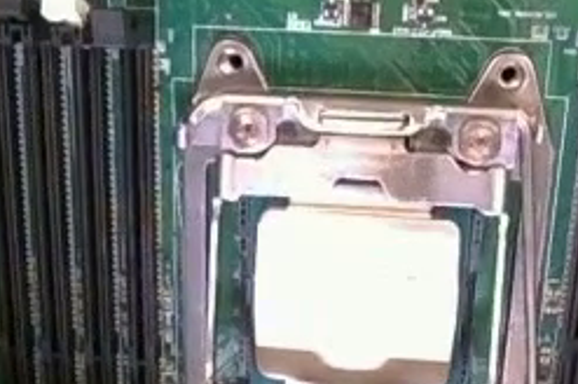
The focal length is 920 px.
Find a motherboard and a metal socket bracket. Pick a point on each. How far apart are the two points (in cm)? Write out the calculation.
Motherboard: pixel (490, 134), depth ~ 18.2 cm
Metal socket bracket: pixel (375, 155), depth ~ 18.6 cm
Difference in the image plane ~ 2.3 cm
Depth difference = 18.6 - 18.2 = 0.4 cm
Straight-line distance = sqrt(difference in the image plane**2 + depth difference**2) = sqrt(2.3**2 + 0.4**2) = 2.3 cm
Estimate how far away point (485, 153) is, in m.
0.18
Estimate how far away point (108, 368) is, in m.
0.21
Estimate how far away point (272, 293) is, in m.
0.20
